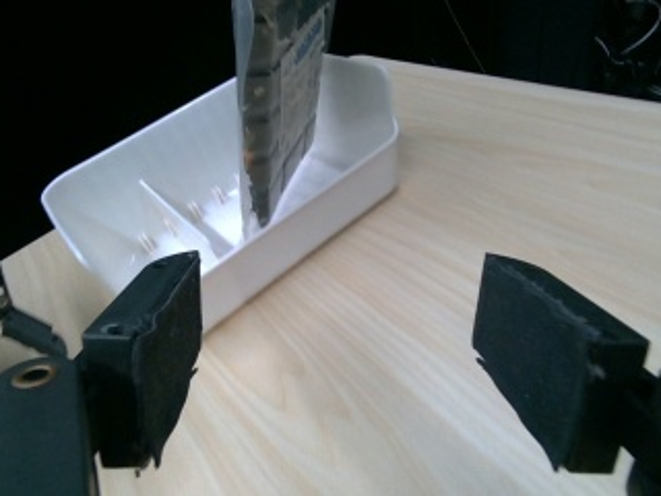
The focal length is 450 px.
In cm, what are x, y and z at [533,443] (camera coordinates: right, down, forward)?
(8.8, 8.5, 20.2)

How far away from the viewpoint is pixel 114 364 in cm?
6.2

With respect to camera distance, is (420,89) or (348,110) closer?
(348,110)

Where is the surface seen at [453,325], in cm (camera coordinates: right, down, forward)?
(6.7, 4.3, 25.4)

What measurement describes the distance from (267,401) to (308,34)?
0.22 meters

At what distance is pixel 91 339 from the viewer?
0.203ft

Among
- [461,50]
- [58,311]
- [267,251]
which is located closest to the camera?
[267,251]

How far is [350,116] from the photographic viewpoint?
375 mm

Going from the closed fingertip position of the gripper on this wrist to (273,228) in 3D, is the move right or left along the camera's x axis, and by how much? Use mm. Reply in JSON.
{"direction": "left", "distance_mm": 36}

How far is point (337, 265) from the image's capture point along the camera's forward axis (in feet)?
1.01

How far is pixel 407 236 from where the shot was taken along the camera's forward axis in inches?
12.33

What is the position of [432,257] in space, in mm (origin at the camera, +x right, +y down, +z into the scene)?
(65, 6, 294)

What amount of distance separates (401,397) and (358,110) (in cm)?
23.0

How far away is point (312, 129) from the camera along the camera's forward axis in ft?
1.18

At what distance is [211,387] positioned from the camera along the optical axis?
0.26 meters

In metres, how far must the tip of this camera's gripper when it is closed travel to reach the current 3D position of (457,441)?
0.14

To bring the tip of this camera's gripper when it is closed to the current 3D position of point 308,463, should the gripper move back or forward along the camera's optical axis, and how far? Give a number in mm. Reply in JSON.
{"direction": "forward", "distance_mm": 104}

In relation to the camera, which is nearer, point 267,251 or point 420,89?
point 267,251

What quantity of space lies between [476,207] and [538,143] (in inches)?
3.54

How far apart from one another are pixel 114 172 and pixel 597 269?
343 millimetres

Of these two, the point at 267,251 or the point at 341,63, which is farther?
the point at 341,63

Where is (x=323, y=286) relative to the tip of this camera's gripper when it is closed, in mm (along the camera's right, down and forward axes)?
(-5, 19, 185)

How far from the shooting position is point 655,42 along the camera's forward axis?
4.573 ft

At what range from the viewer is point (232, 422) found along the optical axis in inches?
9.53

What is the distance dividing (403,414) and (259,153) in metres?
0.16

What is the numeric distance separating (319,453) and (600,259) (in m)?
0.19

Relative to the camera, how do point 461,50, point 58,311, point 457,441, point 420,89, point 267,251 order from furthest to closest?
point 461,50 → point 420,89 → point 58,311 → point 267,251 → point 457,441
